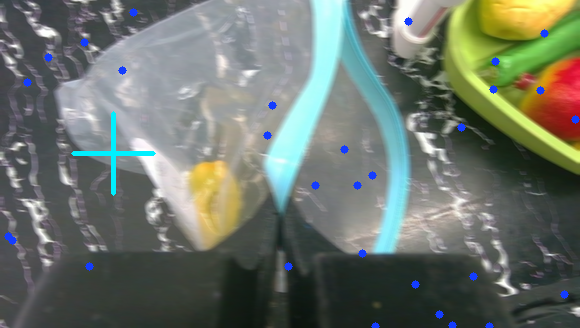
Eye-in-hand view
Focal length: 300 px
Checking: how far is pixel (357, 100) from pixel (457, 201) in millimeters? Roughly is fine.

It comes to 155 mm.

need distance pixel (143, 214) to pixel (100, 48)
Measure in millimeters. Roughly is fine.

About 216 mm.

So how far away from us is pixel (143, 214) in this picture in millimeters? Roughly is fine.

Looks like 355 mm.

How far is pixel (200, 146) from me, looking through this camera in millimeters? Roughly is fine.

It's roughly 340 mm from the lens.

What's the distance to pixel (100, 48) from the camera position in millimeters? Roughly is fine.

369 mm, roughly.

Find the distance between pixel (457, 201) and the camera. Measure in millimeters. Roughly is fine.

I'd estimate 318 mm.

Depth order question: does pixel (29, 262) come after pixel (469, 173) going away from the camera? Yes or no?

Yes.

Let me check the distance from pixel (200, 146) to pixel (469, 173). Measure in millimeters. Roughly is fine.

About 300 mm.

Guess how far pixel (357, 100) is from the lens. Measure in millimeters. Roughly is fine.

It's 334 mm away.

